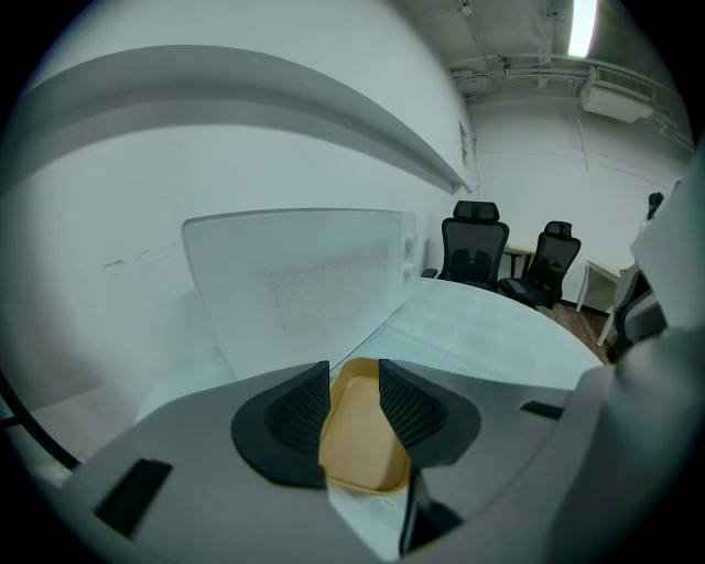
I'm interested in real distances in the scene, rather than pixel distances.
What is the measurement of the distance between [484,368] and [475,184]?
111.64 inches

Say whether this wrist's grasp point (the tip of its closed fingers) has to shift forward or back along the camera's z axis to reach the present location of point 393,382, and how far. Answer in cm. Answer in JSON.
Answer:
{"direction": "back", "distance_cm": 2.8}

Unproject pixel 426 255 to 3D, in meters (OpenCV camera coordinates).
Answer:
(0.670, -0.242, 1.466)

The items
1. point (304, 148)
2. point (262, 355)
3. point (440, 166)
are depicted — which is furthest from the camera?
point (440, 166)

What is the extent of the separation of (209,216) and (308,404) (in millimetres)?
146

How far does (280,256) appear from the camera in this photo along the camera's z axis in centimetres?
15.3

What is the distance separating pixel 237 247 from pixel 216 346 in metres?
0.34

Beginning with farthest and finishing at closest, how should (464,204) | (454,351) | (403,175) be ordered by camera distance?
1. (464,204)
2. (403,175)
3. (454,351)

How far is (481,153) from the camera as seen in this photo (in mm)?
1796

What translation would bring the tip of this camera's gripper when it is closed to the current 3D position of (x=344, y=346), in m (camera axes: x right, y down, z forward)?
(-0.026, 0.057, 0.159)

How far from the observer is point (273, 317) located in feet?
0.53

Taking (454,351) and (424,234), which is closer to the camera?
(454,351)

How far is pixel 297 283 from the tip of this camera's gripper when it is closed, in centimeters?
10.9

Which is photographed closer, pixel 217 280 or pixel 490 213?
pixel 217 280

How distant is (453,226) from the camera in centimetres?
117.8

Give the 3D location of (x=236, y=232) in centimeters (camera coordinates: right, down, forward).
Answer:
(-9.6, -3.9, 11.6)

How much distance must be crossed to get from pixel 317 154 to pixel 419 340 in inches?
27.60

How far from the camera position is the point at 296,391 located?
71 mm

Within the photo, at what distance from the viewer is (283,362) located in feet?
0.59

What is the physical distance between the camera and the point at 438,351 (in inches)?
11.48

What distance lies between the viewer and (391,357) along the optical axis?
0.29m

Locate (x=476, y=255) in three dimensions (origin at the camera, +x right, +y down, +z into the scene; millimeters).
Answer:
(929, -199, 1100)

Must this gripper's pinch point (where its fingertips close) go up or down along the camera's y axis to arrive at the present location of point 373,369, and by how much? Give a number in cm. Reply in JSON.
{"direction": "down", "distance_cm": 8.5}

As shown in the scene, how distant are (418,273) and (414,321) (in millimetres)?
1095

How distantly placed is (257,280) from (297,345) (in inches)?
3.86

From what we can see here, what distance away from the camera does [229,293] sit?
0.12 m

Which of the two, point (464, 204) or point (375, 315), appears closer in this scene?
point (375, 315)
